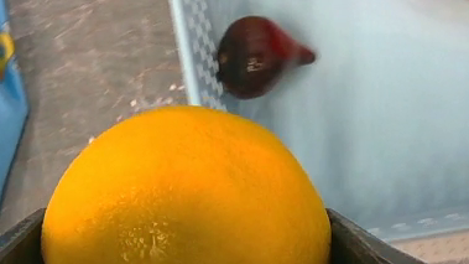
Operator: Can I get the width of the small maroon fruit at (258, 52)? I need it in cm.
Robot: Around 5.1 centimeters
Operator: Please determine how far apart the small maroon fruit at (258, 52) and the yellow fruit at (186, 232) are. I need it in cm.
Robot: Around 20.5 centimeters
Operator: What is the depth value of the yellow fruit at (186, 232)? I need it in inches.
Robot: Around 4.1 inches
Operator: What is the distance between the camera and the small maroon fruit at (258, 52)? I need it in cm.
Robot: Around 29.0 centimeters
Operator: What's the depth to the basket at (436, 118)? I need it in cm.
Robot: Around 30.1 centimeters
